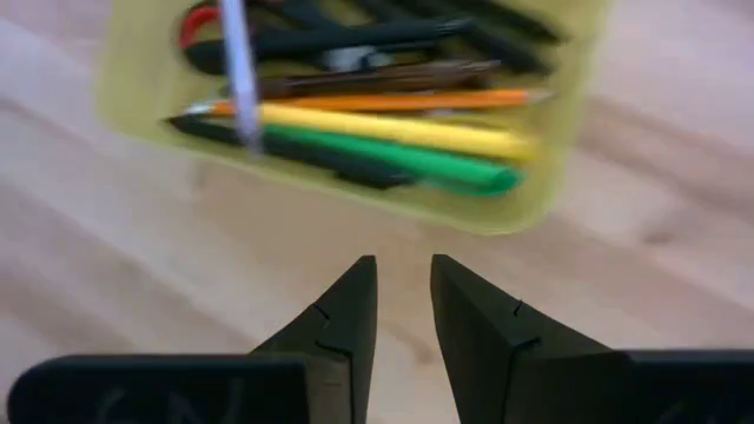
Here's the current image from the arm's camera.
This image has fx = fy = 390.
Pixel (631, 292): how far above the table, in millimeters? It's 0 mm up.
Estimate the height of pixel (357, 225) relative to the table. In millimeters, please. Its height is 0 mm.
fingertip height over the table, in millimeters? The drop is 85 mm.
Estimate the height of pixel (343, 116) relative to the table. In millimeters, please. It's 19 mm up.
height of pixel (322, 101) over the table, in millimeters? Its height is 15 mm.
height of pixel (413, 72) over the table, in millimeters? It's 16 mm up.
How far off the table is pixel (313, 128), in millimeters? Its height is 20 mm.
